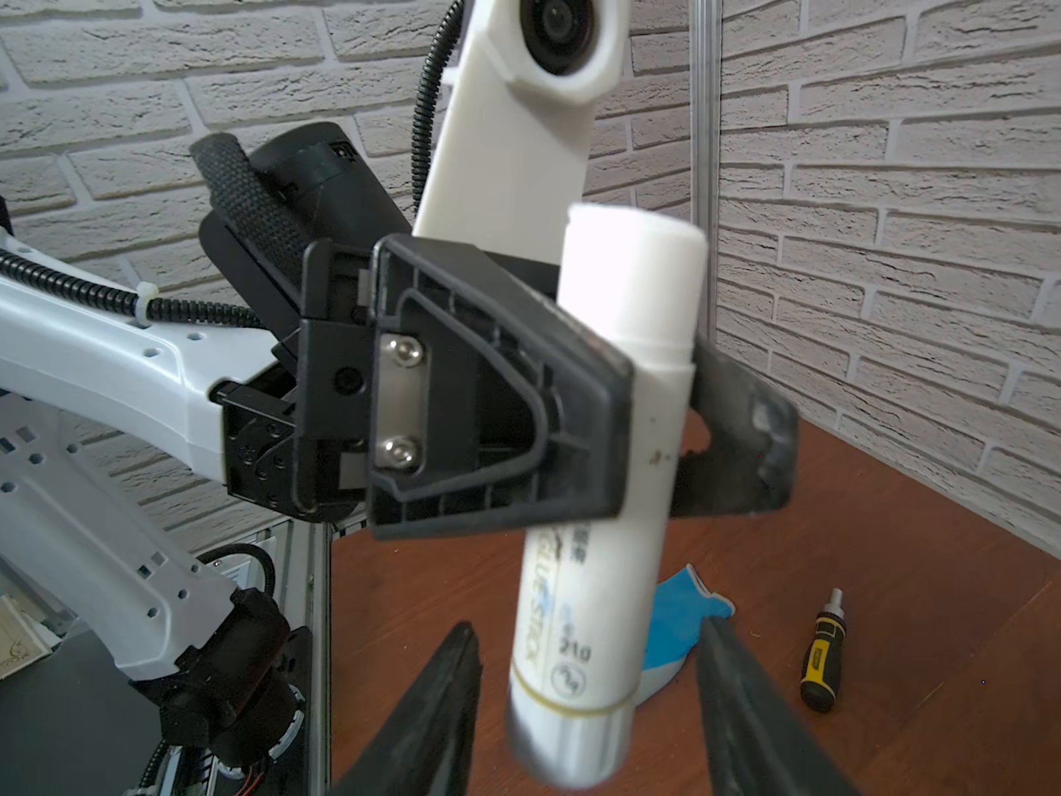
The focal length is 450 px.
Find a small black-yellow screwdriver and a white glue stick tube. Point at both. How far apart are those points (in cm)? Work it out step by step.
Small black-yellow screwdriver: at (819, 672), depth ≈ 37.6 cm
White glue stick tube: at (634, 255), depth ≈ 6.2 cm
Offset in the image plane ≈ 30.7 cm
Depth offset = 37.6 − 6.2 = 31.4 cm
Total distance = √(offset in the image plane² + depth offset²) = √(30.7² + 31.4²) = 43.9 cm
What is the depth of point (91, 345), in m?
0.207
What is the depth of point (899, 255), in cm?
55.2
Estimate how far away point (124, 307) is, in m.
0.222
